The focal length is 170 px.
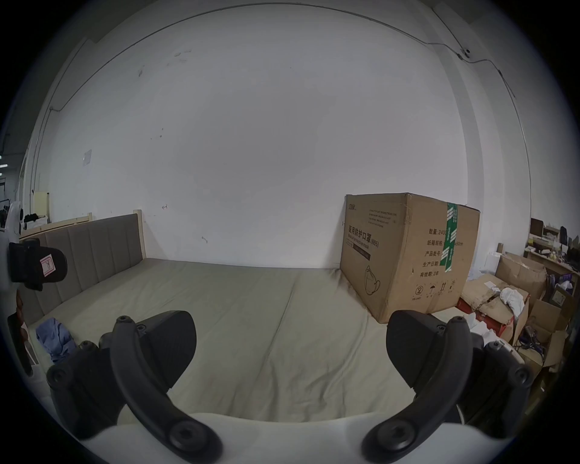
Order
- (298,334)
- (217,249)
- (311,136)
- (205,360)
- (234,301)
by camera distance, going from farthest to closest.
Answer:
(217,249)
(311,136)
(234,301)
(298,334)
(205,360)

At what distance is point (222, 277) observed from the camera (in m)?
0.92

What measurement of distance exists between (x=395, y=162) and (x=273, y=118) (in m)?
0.89

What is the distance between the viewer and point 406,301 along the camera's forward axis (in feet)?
1.76

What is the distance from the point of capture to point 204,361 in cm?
35.6

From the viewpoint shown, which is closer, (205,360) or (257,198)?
(205,360)

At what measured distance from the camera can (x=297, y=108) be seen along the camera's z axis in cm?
94.2

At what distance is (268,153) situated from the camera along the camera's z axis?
3.292 feet

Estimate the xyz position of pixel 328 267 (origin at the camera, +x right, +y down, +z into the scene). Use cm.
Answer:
(26.9, 24.5, 115.1)

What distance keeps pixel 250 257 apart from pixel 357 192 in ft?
2.72

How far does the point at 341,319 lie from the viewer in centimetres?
59.8

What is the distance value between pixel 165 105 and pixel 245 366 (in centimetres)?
170.7

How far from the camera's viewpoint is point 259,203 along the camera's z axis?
106.2 cm

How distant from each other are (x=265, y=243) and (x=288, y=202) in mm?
303

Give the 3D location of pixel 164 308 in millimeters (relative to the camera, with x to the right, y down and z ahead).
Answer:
(-520, 316, 543)

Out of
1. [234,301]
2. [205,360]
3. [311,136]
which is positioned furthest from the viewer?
[311,136]

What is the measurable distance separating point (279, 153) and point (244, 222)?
492 millimetres

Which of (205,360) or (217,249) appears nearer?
(205,360)

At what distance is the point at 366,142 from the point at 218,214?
1.11 metres

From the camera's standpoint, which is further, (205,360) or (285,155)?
(285,155)

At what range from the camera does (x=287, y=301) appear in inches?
28.28

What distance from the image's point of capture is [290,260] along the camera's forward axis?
44.53 inches

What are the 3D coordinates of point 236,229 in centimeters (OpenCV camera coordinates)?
(-34.7, -1.9, 108.4)
